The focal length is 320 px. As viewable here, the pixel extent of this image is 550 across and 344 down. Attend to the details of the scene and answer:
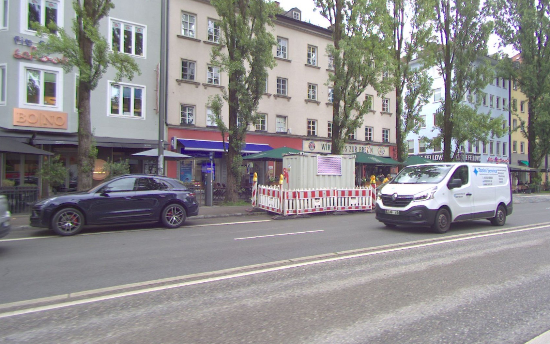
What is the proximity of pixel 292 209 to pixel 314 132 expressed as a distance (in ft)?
53.1

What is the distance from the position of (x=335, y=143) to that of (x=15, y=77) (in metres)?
18.2

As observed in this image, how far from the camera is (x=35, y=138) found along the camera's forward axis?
16.3 meters

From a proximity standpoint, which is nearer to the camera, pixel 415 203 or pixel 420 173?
pixel 415 203

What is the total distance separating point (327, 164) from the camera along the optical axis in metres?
14.0

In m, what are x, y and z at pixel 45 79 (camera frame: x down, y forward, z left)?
(-4.84, 17.12, 12.48)

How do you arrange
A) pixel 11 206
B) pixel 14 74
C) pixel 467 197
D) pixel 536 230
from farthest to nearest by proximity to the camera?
pixel 14 74 > pixel 467 197 > pixel 536 230 > pixel 11 206

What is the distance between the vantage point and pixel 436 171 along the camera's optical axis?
1118cm

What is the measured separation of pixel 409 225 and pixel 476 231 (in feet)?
6.09

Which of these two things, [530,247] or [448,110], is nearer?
[530,247]

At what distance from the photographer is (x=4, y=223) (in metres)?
5.95

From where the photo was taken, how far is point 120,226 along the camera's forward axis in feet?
31.7

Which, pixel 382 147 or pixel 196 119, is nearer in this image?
pixel 196 119

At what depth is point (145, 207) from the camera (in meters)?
9.42

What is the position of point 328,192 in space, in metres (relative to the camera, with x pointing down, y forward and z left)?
(0.85, 13.77, -2.25)

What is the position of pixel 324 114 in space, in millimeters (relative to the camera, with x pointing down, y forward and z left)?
(-4884, 28316, -4291)

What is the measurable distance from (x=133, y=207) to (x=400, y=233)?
744 centimetres

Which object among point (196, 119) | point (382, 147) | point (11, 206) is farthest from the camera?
point (382, 147)

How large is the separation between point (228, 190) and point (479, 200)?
36.5ft

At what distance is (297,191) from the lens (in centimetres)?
1289

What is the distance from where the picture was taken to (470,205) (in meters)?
9.63

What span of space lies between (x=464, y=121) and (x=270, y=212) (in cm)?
2555

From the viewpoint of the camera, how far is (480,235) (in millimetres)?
7495
